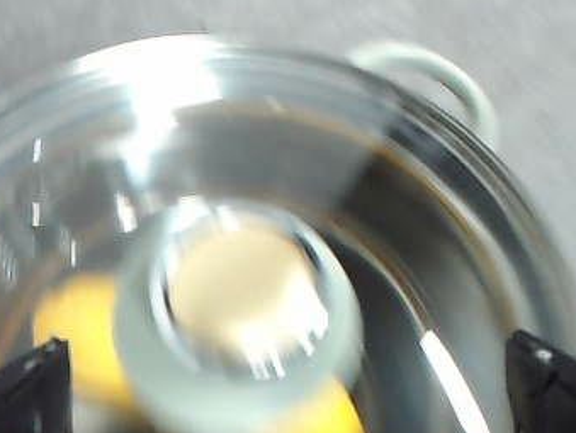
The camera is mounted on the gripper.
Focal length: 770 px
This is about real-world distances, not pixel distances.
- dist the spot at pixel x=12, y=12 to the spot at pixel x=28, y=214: 0.225m
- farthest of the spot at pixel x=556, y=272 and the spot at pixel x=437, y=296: The spot at pixel x=437, y=296
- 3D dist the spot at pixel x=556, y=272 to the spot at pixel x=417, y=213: 0.060m
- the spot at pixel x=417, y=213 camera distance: 0.314m
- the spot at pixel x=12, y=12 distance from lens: 0.458m
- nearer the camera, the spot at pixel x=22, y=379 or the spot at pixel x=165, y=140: The spot at pixel x=22, y=379
